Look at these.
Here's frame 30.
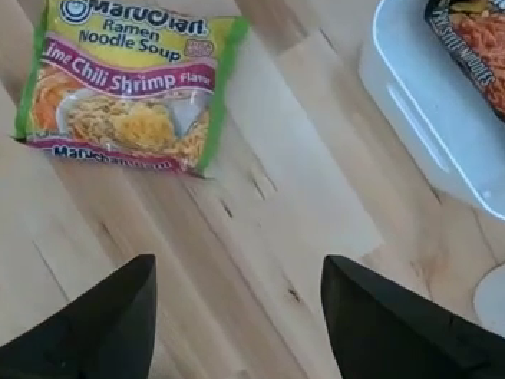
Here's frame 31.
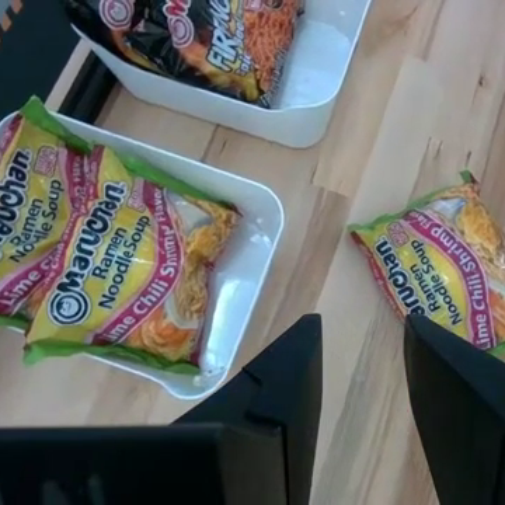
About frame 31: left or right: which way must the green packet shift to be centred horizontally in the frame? left
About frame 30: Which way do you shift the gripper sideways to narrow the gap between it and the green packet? left
